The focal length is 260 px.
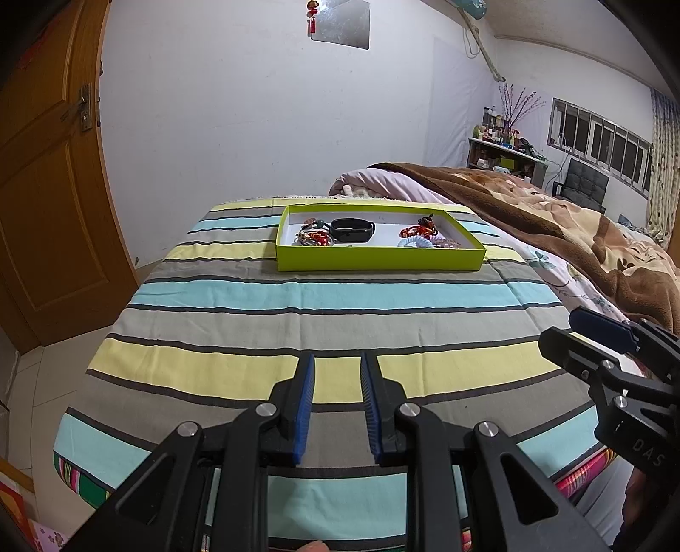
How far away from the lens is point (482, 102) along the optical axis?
175.5 centimetres

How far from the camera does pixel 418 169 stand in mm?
778

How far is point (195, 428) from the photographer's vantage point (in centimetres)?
6.4

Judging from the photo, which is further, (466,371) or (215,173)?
(215,173)

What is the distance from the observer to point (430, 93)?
1.444 m

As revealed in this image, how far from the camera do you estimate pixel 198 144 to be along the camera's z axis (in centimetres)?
96.6

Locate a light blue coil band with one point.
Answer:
[415, 242]

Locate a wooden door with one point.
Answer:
[47,191]

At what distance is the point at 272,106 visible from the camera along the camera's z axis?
1.043m

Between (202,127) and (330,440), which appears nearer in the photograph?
(330,440)

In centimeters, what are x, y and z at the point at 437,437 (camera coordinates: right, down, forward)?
(2.9, 4.2, 6.3)

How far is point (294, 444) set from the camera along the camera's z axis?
67 millimetres

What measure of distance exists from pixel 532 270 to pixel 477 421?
311mm

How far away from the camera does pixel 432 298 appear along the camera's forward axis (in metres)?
0.280

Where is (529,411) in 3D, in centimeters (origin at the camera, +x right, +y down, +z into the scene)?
(16.5, 10.2, 16.0)

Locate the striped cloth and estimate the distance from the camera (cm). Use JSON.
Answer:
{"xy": [323, 305], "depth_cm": 26.5}

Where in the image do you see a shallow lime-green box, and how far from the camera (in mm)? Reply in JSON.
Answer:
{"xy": [378, 259], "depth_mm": 308}

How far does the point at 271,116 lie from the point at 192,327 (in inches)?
49.58

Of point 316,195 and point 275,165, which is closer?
point 275,165

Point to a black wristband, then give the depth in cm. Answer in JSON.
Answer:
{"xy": [352, 229], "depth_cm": 36.3}

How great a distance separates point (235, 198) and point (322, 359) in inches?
49.60

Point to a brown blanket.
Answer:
[553, 221]

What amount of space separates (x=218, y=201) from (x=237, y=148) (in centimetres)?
29.0
